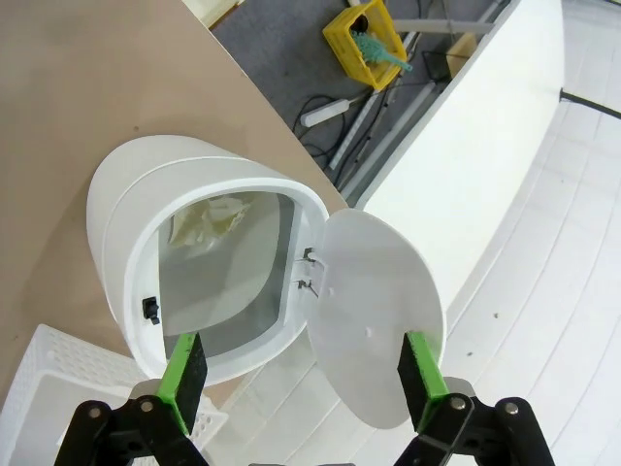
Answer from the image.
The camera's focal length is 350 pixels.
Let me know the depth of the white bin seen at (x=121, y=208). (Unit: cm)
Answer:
about 16.2 centimeters
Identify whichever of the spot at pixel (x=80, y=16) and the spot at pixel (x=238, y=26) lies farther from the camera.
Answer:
the spot at pixel (x=238, y=26)
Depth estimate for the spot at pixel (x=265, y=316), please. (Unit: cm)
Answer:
about 25.6 centimeters
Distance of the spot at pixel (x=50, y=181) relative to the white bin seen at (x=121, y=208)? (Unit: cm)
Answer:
about 10.6 centimeters
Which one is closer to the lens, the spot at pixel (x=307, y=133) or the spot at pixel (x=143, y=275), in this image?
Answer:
the spot at pixel (x=143, y=275)
